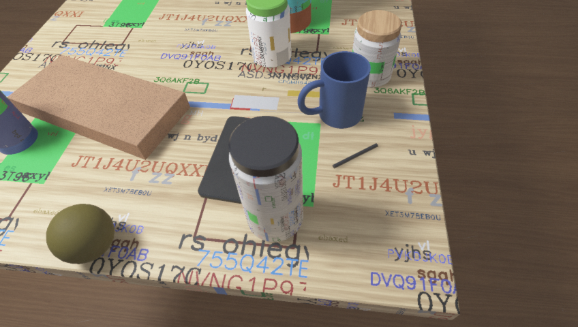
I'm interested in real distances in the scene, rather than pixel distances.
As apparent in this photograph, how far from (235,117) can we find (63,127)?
26.3cm

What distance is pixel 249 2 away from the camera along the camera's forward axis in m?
0.527

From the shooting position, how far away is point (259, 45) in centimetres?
56.8

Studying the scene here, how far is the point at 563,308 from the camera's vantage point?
976mm

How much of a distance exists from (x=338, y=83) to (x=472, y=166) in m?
1.018

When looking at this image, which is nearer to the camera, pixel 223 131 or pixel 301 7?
pixel 223 131

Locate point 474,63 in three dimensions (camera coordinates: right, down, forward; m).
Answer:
(0.842, -0.453, 1.600)

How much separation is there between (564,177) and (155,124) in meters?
1.360

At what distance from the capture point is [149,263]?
1.335 ft

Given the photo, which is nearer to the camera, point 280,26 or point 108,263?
point 108,263

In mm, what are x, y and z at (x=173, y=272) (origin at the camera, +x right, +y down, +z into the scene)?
(-131, 124, 400)

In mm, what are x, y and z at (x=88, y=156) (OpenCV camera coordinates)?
(-287, -10, 506)

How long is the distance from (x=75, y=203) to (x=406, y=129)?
462mm

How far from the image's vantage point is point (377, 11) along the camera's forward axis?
0.518m

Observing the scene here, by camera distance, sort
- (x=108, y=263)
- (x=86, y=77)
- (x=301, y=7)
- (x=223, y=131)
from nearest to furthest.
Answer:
(x=108, y=263) → (x=223, y=131) → (x=86, y=77) → (x=301, y=7)

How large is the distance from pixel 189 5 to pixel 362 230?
59.8 centimetres

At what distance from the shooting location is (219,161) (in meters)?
0.481

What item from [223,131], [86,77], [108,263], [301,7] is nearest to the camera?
[108,263]

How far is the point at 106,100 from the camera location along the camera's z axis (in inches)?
20.73

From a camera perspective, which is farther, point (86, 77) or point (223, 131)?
point (86, 77)

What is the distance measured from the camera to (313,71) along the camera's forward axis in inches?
23.48

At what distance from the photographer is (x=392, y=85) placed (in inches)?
22.34

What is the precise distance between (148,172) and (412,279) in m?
0.360
